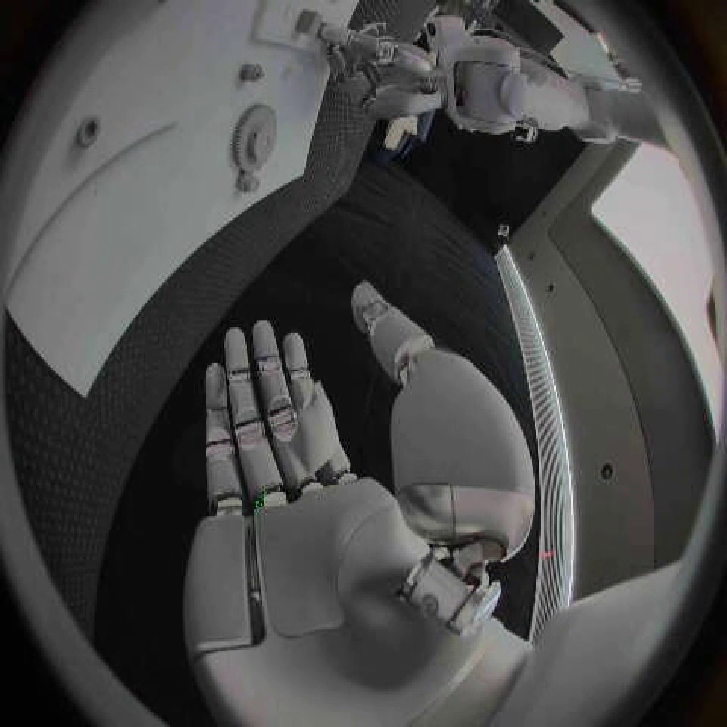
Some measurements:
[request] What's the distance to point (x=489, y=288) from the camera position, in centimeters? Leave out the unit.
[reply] 120.7
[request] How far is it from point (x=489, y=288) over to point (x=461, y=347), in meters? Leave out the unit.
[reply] 0.622
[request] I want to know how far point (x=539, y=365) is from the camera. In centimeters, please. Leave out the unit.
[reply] 100.4
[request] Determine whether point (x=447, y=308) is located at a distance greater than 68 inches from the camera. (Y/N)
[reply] N.
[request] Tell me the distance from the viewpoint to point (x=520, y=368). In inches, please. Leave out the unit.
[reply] 42.0
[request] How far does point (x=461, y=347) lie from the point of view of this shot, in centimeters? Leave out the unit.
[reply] 91.0
